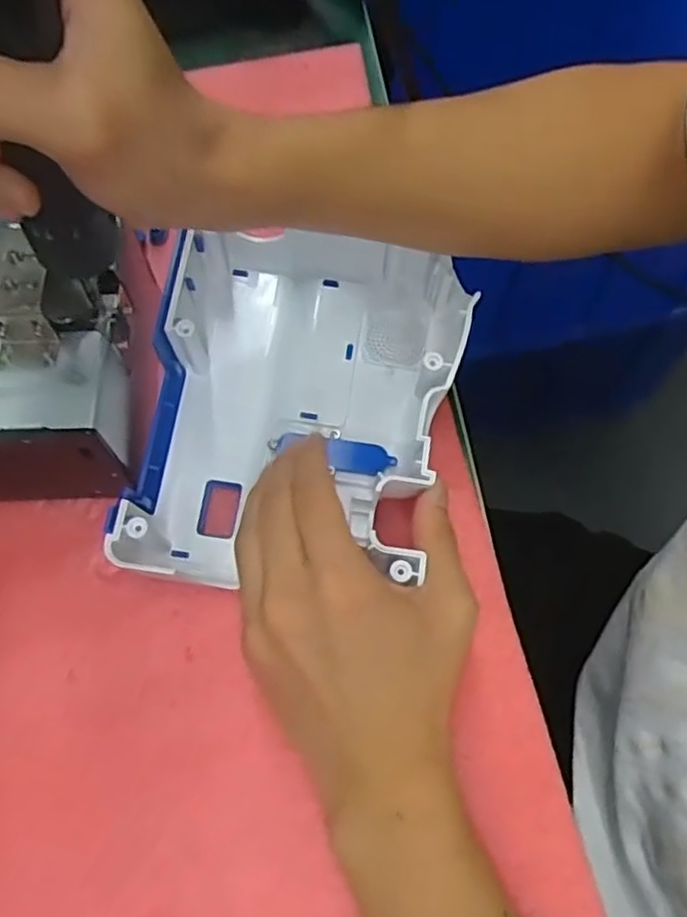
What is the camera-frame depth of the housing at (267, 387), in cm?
32.2
